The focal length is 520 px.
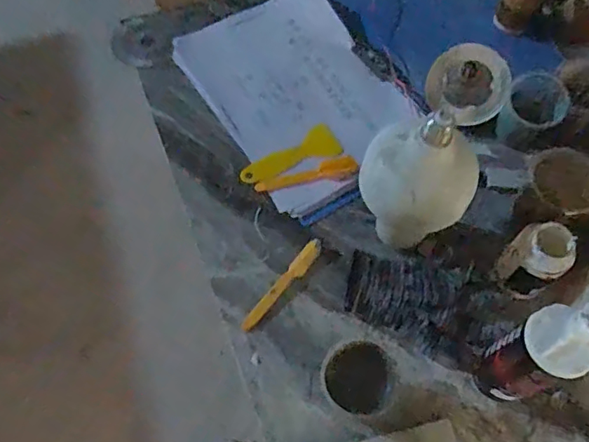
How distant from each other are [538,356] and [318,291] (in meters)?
0.235

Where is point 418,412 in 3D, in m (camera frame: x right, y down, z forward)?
(0.120, 0.185, 0.504)

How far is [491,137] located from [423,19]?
212 millimetres

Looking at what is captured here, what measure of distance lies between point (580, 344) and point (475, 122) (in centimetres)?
31.7

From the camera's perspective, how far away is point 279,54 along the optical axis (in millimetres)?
705

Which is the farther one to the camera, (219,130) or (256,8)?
(256,8)

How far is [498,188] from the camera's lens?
616mm

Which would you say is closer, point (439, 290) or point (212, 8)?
point (439, 290)

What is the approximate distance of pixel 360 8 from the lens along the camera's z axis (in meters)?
0.744

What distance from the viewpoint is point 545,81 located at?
22.74 inches

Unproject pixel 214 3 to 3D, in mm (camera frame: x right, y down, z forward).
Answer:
(-114, -308, 747)

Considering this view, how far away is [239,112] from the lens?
666mm

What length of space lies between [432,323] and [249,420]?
0.207 metres

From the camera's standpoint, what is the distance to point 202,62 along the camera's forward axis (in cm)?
70.0

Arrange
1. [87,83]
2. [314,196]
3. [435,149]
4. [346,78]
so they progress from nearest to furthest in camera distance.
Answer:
[435,149] → [314,196] → [346,78] → [87,83]

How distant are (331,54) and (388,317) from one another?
365mm

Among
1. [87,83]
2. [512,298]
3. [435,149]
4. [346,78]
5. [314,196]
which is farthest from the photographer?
[87,83]

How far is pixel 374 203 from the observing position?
1.654 ft

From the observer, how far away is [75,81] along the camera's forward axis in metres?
1.823

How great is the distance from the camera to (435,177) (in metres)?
0.471

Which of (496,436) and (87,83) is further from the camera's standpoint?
(87,83)

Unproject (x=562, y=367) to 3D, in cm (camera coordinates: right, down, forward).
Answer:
(20.4, 11.1, 39.2)

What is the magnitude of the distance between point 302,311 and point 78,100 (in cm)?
161.8
